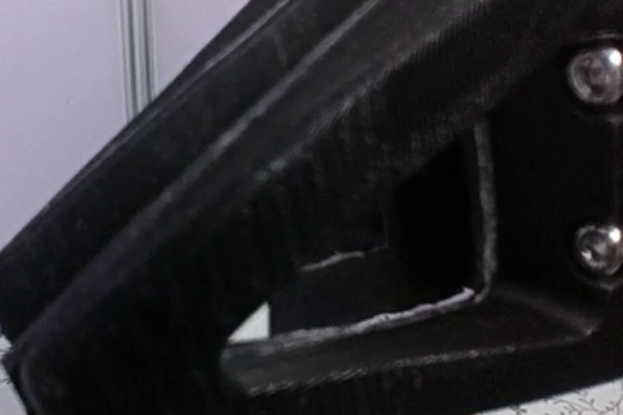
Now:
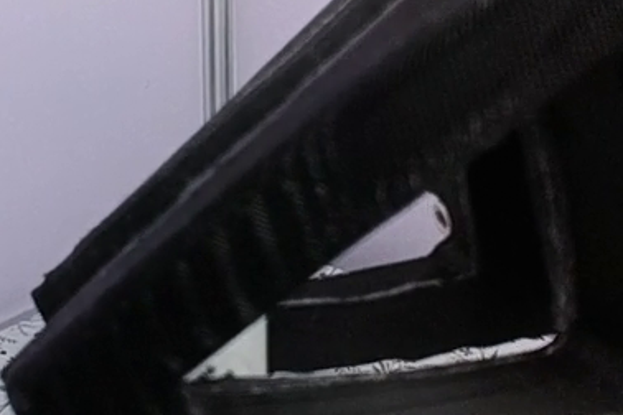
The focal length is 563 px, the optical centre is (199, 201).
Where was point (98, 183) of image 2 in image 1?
[23, 200]
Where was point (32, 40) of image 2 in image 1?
out of view
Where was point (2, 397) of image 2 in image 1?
out of view
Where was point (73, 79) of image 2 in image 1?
out of view
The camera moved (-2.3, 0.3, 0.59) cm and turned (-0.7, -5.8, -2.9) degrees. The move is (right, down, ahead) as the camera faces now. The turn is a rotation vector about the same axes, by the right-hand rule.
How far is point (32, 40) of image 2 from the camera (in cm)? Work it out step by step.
In image 1: out of view, so can't triangulate
Depth by eye ≈ 54.8 cm
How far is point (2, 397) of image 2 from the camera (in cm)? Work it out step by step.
In image 1: out of view, so can't triangulate
Depth by eye ≈ 45.3 cm
